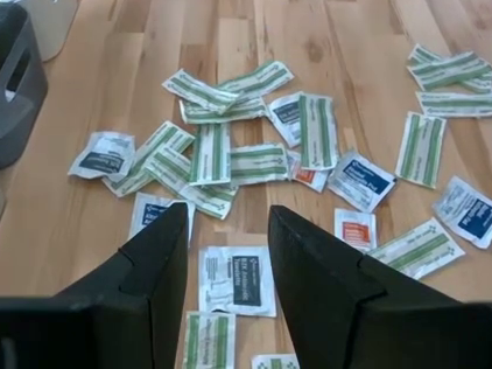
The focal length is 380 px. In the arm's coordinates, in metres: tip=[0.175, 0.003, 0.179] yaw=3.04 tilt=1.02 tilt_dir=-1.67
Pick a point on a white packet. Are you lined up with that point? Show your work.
White packet: at (468, 211)
Spot straight below the gripper: (218, 360)
Error right in the image ≈ 0.210 m
Error up in the image ≈ 0.109 m
Image right, in the arm's axes = (cos(yaw), sin(yaw)) = (cos(3.04), sin(3.04)) = (-0.995, 0.101)
Image up, in the arm's axes = (-sin(yaw), cos(yaw)) = (-0.101, -0.995)
Move = error right * image right + error up * image up = 0.210 * (-0.995, 0.101) + 0.109 * (-0.101, -0.995) = (-0.220, -0.087) m
New position = tip + move = (0.175, 0.003) + (-0.220, -0.087) = (-0.045, -0.084) m
Length of the move = sqrt((-0.220)^2 + (-0.087)^2) = 0.237 m
Lined up (within 0.02 m)? 0.237 >= 0.02, so no
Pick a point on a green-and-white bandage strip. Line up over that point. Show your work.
Green-and-white bandage strip: at (211, 158)
Spot straight below the gripper: (218, 360)
Error right in the image ≈ -0.002 m
Error up in the image ≈ 0.160 m
Image right, in the arm's axes = (cos(yaw), sin(yaw)) = (cos(3.04), sin(3.04)) = (-0.995, 0.101)
Image up, in the arm's axes = (-sin(yaw), cos(yaw)) = (-0.101, -0.995)
Move = error right * image right + error up * image up = -0.002 * (-0.995, 0.101) + 0.160 * (-0.101, -0.995) = (-0.014, -0.159) m
New position = tip + move = (0.175, 0.003) + (-0.014, -0.159) = (0.161, -0.156) m
Length of the move = sqrt((-0.014)^2 + (-0.159)^2) = 0.160 m
Lined up before moving (within 0.02 m)? 0.160 >= 0.02, so no
